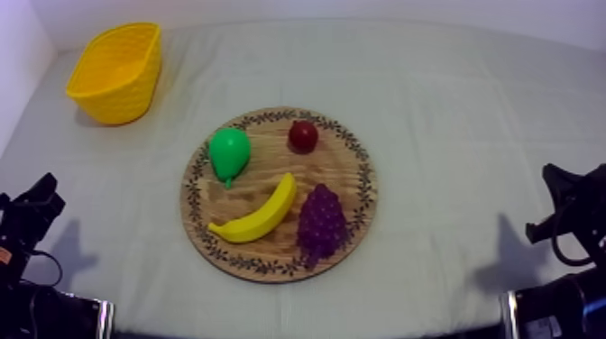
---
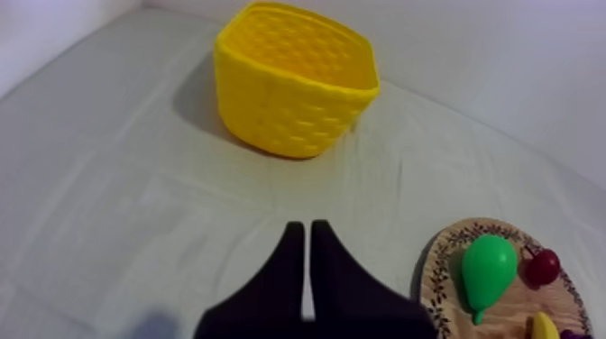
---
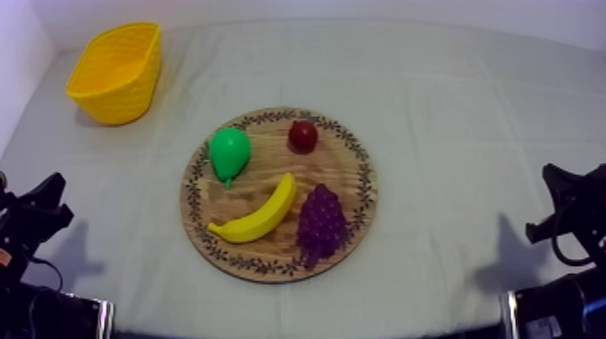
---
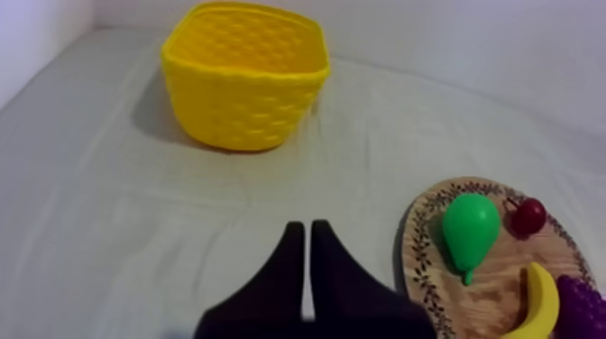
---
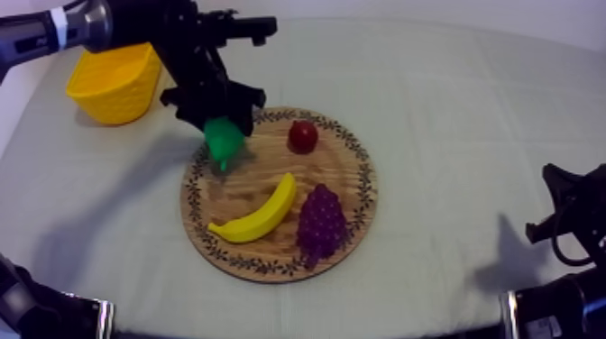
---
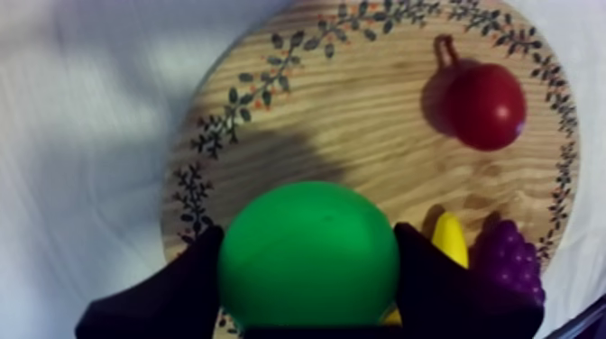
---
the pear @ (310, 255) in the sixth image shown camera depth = 10.5 centimetres
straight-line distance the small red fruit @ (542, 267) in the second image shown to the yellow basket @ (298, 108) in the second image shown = 37.0 centimetres
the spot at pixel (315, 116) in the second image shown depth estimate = 37.4 centimetres
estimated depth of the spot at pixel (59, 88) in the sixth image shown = 17.0 centimetres
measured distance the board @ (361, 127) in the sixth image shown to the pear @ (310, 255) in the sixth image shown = 11.6 centimetres
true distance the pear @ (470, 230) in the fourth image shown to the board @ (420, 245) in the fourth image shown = 5.7 centimetres
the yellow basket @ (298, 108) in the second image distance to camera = 36.3 centimetres
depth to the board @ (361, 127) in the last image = 20.4 centimetres
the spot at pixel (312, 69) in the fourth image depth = 43.0 centimetres
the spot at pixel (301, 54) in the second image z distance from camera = 53.7 centimetres
